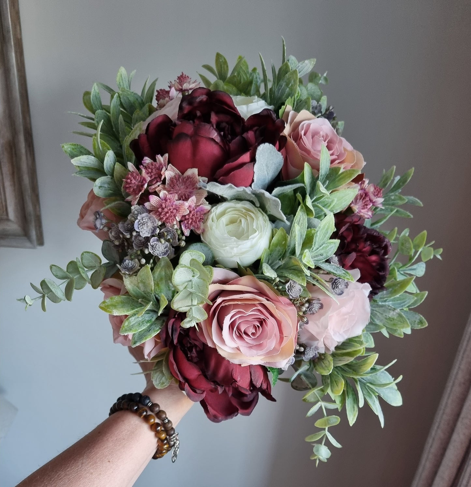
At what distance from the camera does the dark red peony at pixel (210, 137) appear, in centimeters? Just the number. 35.4
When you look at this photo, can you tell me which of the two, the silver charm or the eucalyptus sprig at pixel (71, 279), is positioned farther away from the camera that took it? silver charm
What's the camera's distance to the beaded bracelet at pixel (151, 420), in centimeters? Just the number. 44.3
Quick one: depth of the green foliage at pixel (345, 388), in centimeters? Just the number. 44.5
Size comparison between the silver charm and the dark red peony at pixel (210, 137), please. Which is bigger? dark red peony
